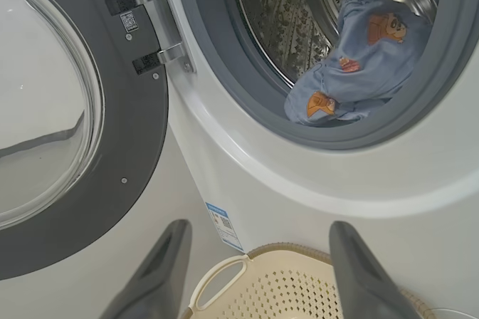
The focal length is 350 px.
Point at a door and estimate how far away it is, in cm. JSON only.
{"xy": [129, 154], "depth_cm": 48.4}
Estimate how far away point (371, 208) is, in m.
0.394
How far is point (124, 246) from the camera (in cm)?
87.0
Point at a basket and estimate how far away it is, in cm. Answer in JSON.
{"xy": [223, 275], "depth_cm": 51.6}
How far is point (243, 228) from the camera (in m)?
0.644
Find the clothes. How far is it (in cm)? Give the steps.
Position in the image: (357, 75)
Endpoints: (327, 123), (396, 2)
Apparent size = √((396 - 327)² + (123 - 2)²) = 139 px
Actual size ≈ 14.5 cm
Depth = focal length · actual size / apparent size = 350 · 14.5 / 139 = 36.5 cm
